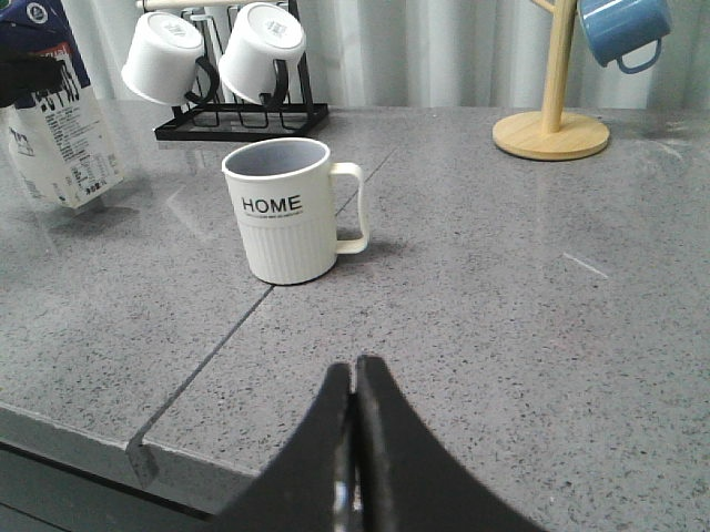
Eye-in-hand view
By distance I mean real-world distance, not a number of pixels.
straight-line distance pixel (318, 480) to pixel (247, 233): 35.9cm
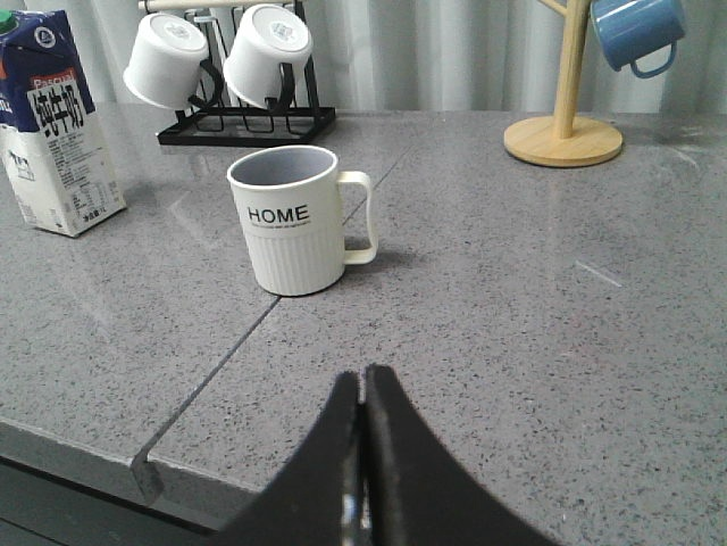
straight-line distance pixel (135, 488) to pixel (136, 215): 34.0cm
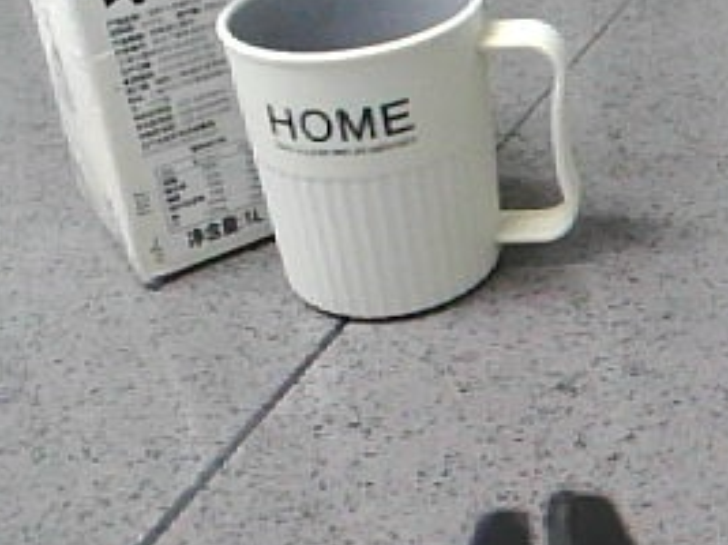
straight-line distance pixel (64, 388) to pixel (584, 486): 17.3cm
